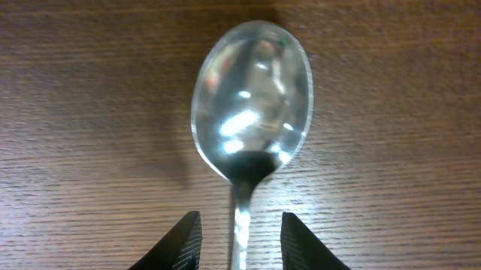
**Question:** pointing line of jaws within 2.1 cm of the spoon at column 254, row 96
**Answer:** No.

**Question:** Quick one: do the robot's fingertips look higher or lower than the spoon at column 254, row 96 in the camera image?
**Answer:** Lower.

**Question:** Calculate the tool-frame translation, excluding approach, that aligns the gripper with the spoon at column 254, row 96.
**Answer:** 0.6 cm right; 4.7 cm up.

